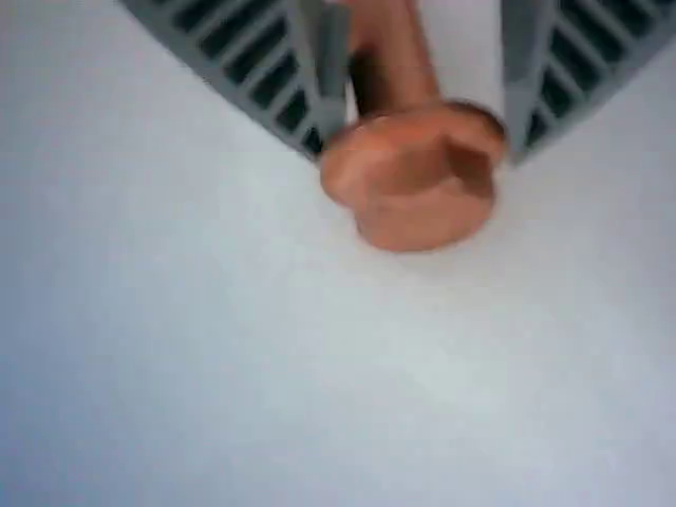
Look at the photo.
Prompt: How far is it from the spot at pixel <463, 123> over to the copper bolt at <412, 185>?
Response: 0.013 m

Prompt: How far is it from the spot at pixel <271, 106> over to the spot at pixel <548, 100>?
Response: 0.046 m

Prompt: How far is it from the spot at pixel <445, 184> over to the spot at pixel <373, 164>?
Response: 0.013 m

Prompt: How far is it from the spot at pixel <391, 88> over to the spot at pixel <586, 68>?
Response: 0.030 m

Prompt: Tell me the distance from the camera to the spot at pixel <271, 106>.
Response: 0.079 m

